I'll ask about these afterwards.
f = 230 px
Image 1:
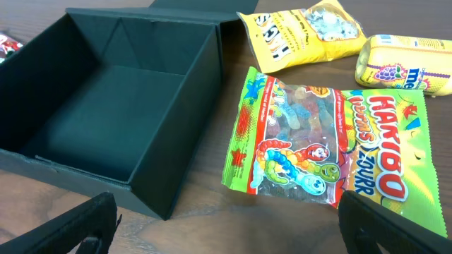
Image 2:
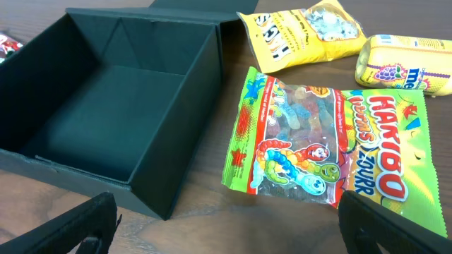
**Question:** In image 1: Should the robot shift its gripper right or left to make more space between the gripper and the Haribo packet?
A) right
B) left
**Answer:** B

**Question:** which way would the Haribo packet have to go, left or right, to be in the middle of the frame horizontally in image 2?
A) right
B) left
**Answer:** B

